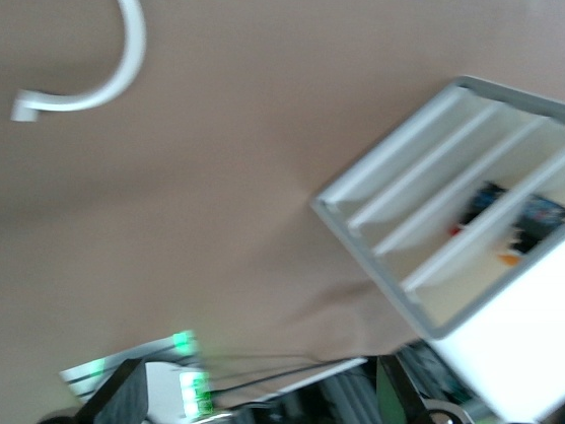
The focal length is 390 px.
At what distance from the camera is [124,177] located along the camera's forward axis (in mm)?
472

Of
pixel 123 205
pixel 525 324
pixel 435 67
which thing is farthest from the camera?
pixel 435 67

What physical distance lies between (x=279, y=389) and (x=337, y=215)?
0.447 m

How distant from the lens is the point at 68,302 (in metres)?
0.533

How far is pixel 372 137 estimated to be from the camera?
22.09 inches

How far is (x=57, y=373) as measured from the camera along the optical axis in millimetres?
588

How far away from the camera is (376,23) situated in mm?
478

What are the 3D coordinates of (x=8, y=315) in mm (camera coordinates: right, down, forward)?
(-358, 136, 514)

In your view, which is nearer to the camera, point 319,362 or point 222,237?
point 222,237

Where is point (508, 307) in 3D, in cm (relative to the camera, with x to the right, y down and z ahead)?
(22.4, 9.5, 38.1)

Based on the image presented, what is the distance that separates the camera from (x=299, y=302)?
0.688 m

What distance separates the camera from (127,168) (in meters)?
0.468

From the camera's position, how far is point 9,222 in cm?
45.4

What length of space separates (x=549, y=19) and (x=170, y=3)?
523 mm

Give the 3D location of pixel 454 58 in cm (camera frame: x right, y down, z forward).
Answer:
(23.9, -21.2, 53.9)

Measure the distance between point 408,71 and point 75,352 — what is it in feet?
2.039

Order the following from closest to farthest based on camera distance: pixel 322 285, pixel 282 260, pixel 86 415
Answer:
pixel 86 415 < pixel 282 260 < pixel 322 285

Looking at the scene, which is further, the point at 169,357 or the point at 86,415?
the point at 169,357

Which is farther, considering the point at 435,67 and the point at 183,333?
the point at 183,333

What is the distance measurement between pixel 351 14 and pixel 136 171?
316mm

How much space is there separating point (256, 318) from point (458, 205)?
15.00 inches

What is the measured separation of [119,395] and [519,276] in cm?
36.5

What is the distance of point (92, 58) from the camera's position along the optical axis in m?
0.399
